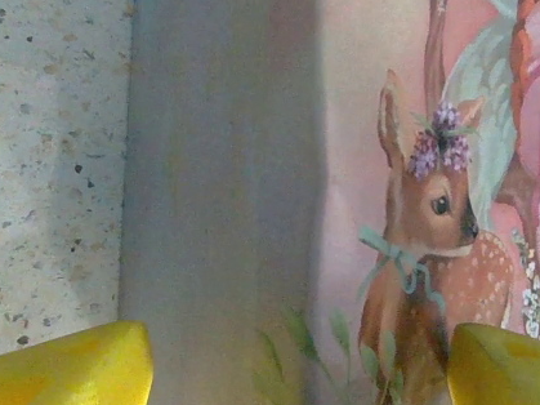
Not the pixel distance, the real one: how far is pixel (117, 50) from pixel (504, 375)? I get 123 mm.
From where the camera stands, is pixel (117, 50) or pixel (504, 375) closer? Pixel (504, 375) sits closer.
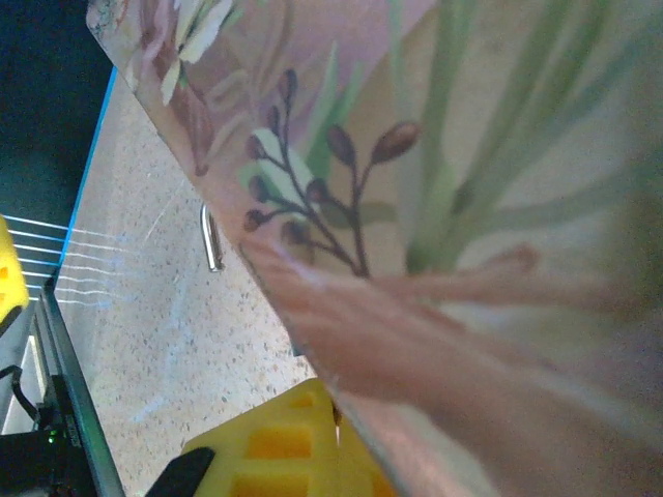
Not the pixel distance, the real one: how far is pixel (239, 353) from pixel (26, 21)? I get 551 mm.
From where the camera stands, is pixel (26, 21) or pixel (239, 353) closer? Pixel (239, 353) sits closer.
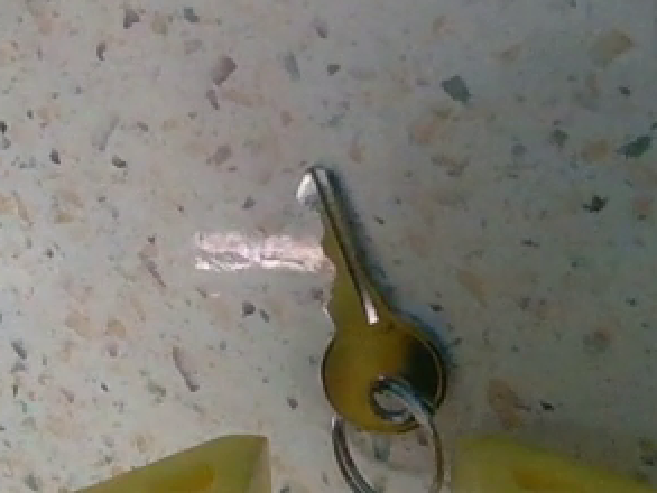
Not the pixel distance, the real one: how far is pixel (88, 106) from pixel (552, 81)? I get 55 mm.
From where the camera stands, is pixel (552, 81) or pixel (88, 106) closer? Pixel (552, 81) sits closer.
